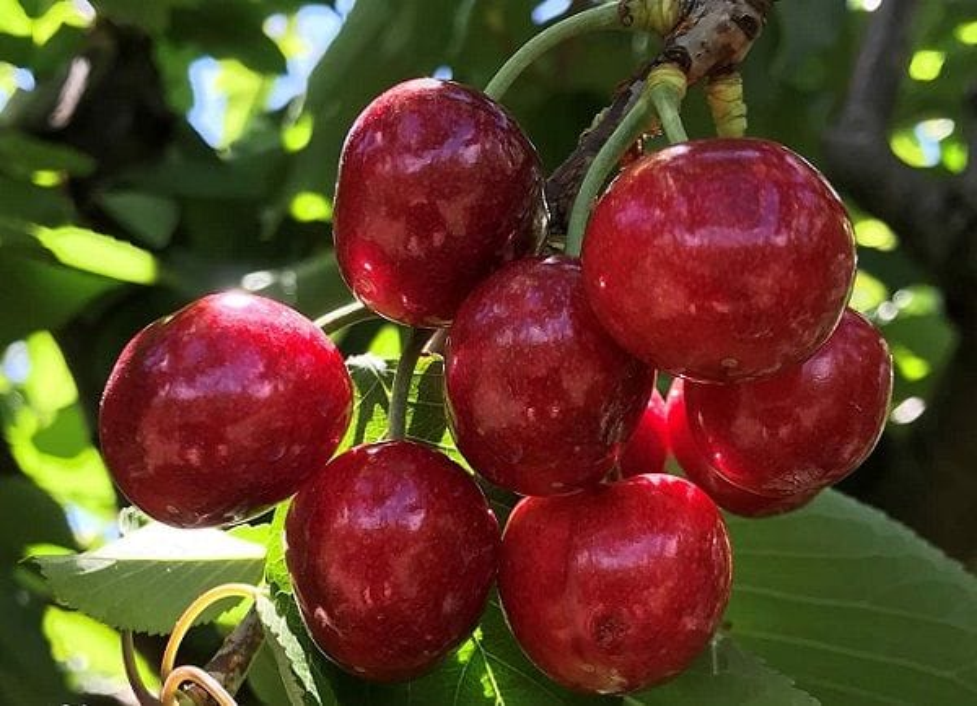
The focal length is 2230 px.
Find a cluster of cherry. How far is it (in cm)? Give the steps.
Pixel: (525, 399)
Endpoints: (114, 477), (870, 327)
Size in the image = √((870 − 114)² + (477 − 327)²) = 771 px
Physical size ≈ 7.9 cm
Distance = focal length × physical size / size in the image = 2230 × 7.9 / 771 = 22.8 cm
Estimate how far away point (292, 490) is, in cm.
23.6
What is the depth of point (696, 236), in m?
0.21
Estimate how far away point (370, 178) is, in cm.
23.3
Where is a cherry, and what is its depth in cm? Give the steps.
Pixel: (720, 261)
Endpoints: (583, 264), (854, 254)
Size in the image = √((854 − 583)² + (264 − 254)²) = 271 px
Physical size ≈ 2.6 cm
Distance = focal length × physical size / size in the image = 2230 × 2.6 / 271 = 21.4 cm
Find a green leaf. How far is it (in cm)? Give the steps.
Pixel: (152, 575)
Endpoints: (52, 589), (262, 558)
Size in the image = √((262 − 52)² + (589 − 558)²) = 212 px
Physical size ≈ 2.5 cm
Distance = focal length × physical size / size in the image = 2230 × 2.5 / 212 = 26.3 cm
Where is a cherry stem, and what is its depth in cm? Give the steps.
Pixel: (624, 139)
Endpoints: (564, 251), (679, 70)
Size in the image = √((679 − 564)² + (251 − 70)²) = 214 px
Physical size ≈ 2.2 cm
Distance = focal length × physical size / size in the image = 2230 × 2.2 / 214 = 22.9 cm
